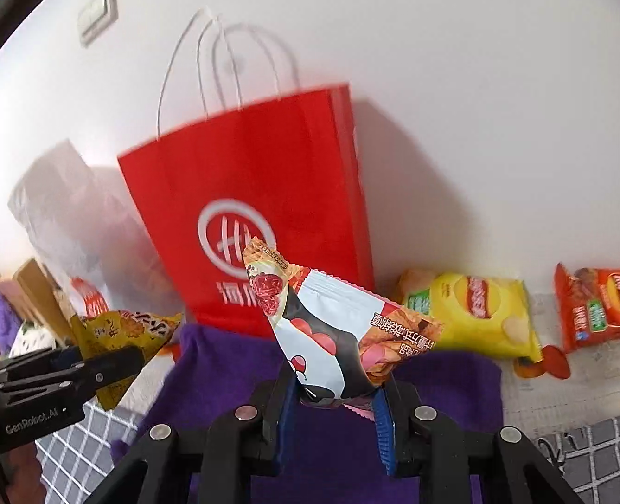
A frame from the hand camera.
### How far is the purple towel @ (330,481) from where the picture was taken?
18.5 cm

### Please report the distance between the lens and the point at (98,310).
33.6 cm

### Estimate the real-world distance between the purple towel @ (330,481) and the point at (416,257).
27.6 cm

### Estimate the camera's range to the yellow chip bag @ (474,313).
27.1 cm

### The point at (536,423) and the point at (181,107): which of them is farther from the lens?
the point at (181,107)

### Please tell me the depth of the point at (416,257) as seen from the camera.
34.7 cm

